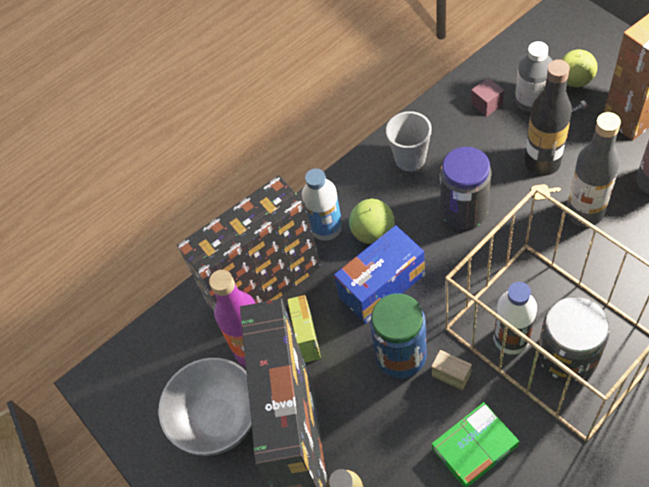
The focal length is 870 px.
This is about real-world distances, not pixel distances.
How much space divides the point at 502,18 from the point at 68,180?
1.347m

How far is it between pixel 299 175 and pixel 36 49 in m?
1.008

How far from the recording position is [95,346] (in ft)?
7.125

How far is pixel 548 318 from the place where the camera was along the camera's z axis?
46.93 inches

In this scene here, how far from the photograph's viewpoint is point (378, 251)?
51.62 inches

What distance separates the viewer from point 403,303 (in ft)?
3.920

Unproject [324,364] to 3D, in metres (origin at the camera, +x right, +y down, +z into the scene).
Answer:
(0.000, 0.183, 1.312)

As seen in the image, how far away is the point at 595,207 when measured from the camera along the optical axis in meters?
1.328

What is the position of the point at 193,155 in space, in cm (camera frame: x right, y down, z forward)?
(-36.8, -24.8, 244.0)

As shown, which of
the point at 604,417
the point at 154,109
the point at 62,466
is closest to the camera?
the point at 604,417

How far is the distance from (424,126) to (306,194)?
0.810 ft

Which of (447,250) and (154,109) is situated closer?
(447,250)

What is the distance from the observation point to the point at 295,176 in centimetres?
236.3

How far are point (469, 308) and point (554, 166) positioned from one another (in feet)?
0.943

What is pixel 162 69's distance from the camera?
8.590 feet

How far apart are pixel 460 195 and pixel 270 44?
145.8 centimetres

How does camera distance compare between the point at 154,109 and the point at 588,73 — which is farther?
the point at 154,109

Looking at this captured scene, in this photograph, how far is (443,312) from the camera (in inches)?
52.45

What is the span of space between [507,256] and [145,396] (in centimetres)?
59.3

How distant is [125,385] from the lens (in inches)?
52.45

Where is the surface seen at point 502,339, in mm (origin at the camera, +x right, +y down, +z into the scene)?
(257, 138, 1255)

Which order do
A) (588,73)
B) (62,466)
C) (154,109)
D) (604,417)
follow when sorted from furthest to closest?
(154,109) → (62,466) → (588,73) → (604,417)

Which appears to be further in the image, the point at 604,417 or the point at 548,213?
the point at 548,213
